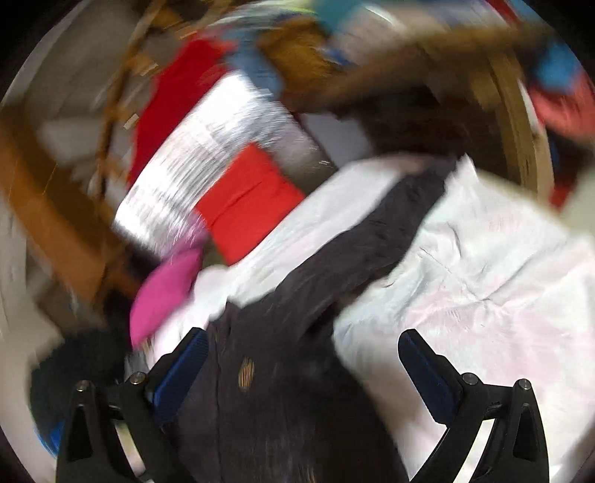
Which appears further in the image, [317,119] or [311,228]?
[317,119]

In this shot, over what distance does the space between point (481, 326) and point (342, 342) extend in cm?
18.0

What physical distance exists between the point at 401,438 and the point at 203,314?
0.641 meters

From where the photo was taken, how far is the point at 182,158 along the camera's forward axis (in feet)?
2.700

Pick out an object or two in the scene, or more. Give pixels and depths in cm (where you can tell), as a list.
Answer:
- jacket (282, 371)
- sheet (483, 279): 20.4 cm

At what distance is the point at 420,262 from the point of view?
28.2 centimetres

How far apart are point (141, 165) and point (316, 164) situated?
81.3 centimetres

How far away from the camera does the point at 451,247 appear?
0.258 meters

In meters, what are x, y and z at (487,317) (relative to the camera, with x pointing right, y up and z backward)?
(0.198, -0.059, -0.177)

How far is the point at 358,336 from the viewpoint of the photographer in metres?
0.281

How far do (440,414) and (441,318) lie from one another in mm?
188

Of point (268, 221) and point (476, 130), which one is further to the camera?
point (268, 221)

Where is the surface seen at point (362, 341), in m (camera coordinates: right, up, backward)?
(0.078, -0.102, -0.273)

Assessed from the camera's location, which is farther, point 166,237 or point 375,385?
point 166,237

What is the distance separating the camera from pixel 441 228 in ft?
0.930

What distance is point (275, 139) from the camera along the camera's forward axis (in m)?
0.853

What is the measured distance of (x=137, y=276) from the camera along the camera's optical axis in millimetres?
940

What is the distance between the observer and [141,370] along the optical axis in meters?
0.659
